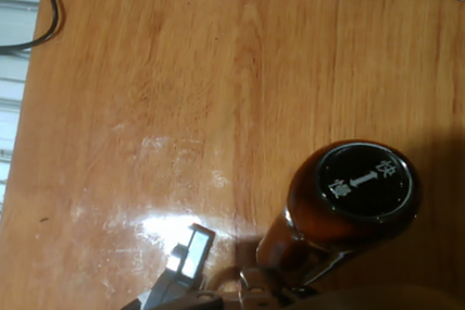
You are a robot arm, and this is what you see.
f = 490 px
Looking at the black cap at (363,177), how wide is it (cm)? I'd put it at 3.4 cm.
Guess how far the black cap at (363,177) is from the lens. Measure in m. The depth is 0.173 m.
